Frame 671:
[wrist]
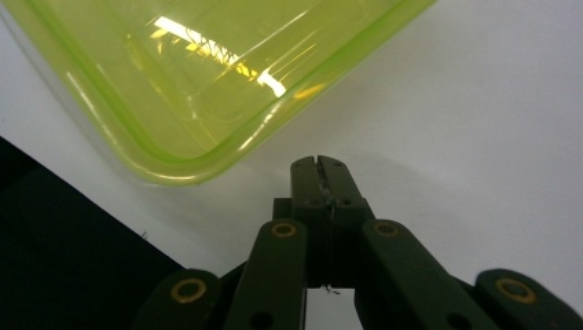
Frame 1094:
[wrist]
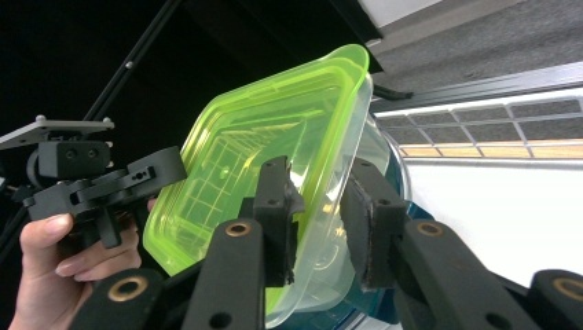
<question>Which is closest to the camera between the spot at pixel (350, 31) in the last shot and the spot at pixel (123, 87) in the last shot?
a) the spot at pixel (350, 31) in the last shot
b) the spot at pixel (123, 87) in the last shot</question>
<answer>b</answer>
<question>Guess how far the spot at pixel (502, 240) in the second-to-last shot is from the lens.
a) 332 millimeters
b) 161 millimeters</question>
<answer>b</answer>
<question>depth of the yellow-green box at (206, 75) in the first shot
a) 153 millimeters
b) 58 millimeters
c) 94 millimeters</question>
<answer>a</answer>
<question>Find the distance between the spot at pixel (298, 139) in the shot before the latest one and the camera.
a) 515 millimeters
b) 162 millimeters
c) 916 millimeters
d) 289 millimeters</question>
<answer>b</answer>
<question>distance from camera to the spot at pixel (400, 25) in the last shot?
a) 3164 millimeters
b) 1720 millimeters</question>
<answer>b</answer>
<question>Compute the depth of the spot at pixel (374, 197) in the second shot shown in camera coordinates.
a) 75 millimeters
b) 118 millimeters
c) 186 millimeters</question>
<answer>a</answer>
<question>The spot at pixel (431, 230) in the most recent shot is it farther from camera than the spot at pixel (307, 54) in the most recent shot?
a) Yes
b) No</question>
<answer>b</answer>
